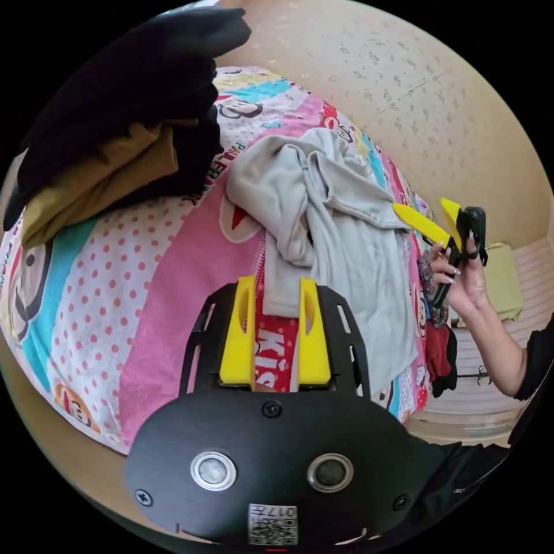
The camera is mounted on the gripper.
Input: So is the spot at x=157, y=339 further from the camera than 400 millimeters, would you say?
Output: no
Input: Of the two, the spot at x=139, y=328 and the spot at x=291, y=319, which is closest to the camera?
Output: the spot at x=139, y=328
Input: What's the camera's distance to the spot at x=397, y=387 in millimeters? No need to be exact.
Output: 350 millimeters
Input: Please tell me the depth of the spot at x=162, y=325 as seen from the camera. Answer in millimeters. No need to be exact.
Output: 160 millimeters
